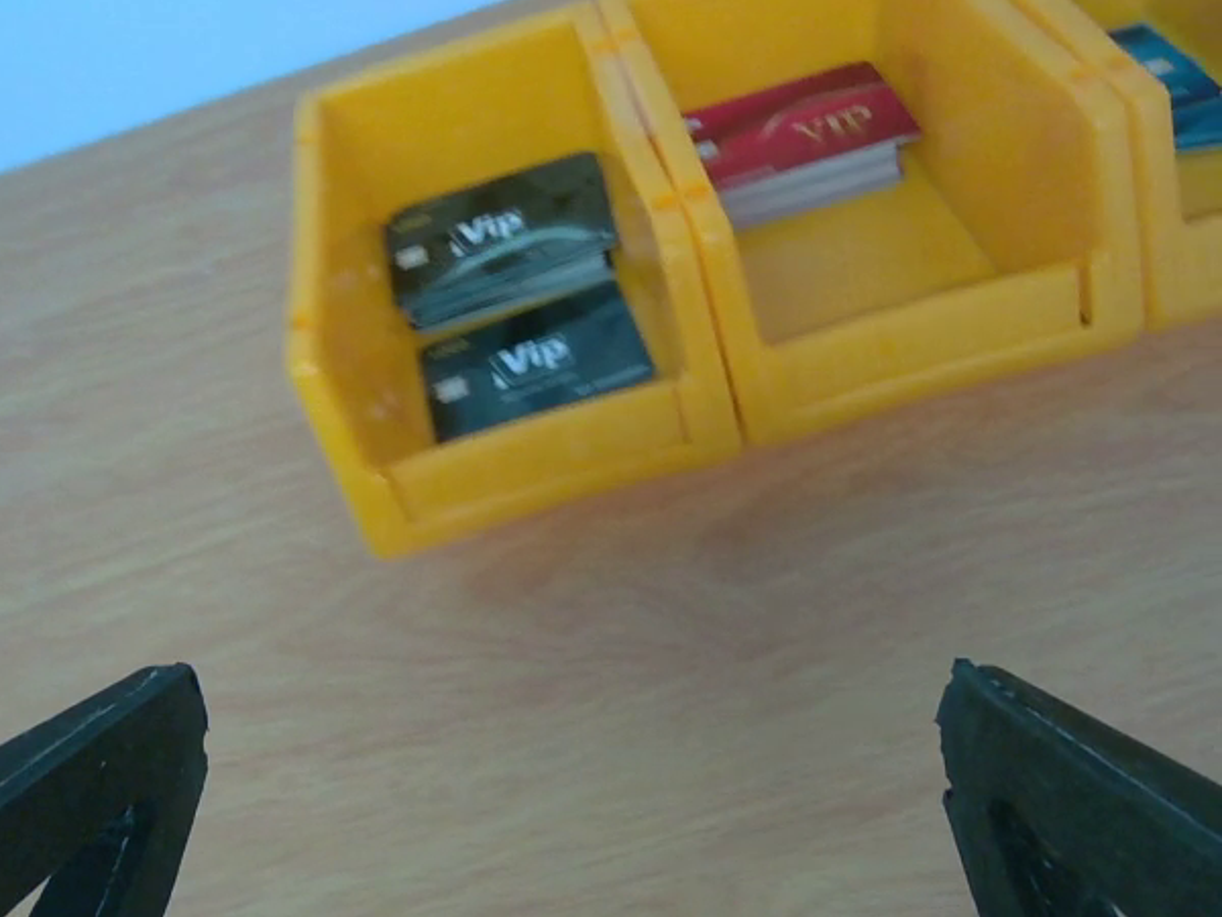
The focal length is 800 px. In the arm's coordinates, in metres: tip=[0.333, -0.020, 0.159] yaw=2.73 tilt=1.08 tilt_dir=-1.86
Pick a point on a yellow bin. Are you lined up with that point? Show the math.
Yellow bin: at (1043, 227)
Going straight down, the gripper lands at: (689, 862)
Gap right in the image ≈ 0.127 m
Gap up in the image ≈ 0.168 m
Image right, in the arm's axes = (cos(yaw), sin(yaw)) = (cos(2.73), sin(2.73)) = (-0.916, 0.400)
Image up, in the arm's axes = (-sin(yaw), cos(yaw)) = (-0.400, -0.916)
Move = gap right * image right + gap up * image up = 0.127 * (-0.916, 0.400) + 0.168 * (-0.400, -0.916) = (-0.184, -0.103) m
New position = tip + move = (0.333, -0.020) + (-0.184, -0.103) = (0.149, -0.123) m
Length of the move = sqrt((-0.184)^2 + (-0.103)^2) = 0.211 m
Lined up (within 0.02 m)? 0.211 >= 0.02, so no
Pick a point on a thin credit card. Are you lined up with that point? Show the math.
Thin credit card: at (573, 349)
Going straight down, the gripper lands at: (689, 862)
Gap right in the image ≈ -0.030 m
Gap up in the image ≈ 0.174 m
Image right, in the arm's axes = (cos(yaw), sin(yaw)) = (cos(2.73), sin(2.73)) = (-0.916, 0.400)
Image up, in the arm's axes = (-sin(yaw), cos(yaw)) = (-0.400, -0.916)
Move = gap right * image right + gap up * image up = -0.030 * (-0.916, 0.400) + 0.174 * (-0.400, -0.916) = (-0.042, -0.171) m
New position = tip + move = (0.333, -0.020) + (-0.042, -0.171) = (0.291, -0.191) m
Length of the move = sqrt((-0.042)^2 + (-0.171)^2) = 0.176 m
Lined up (within 0.02 m)? 0.176 >= 0.02, so no
